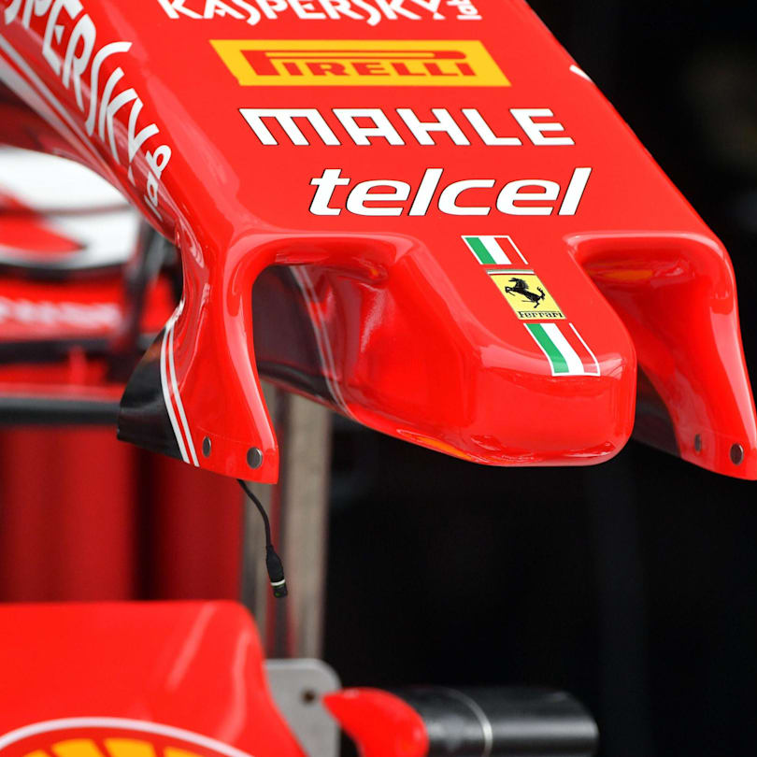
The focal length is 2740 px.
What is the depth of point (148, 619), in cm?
223.4
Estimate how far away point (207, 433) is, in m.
1.735
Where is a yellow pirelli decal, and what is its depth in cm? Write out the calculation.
Position in the image: (359, 61)
Endpoints: (221, 58), (499, 66)
Span in the image = √((499 − 221)² + (66 − 58)²) = 278 px
True span ≈ 18.9 cm
Distance = focal length × true span ÷ span in the image = 2740 × 18.9 ÷ 278 = 186.3 cm
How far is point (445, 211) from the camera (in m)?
1.768
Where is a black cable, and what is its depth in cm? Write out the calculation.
Position in the image: (270, 549)
Endpoints: (240, 478), (282, 598)
Span in the image = √((282 − 240)² + (598 − 478)²) = 127 px
True span ≈ 8.6 cm
Distance = focal length × true span ÷ span in the image = 2740 × 8.6 ÷ 127 = 185.5 cm
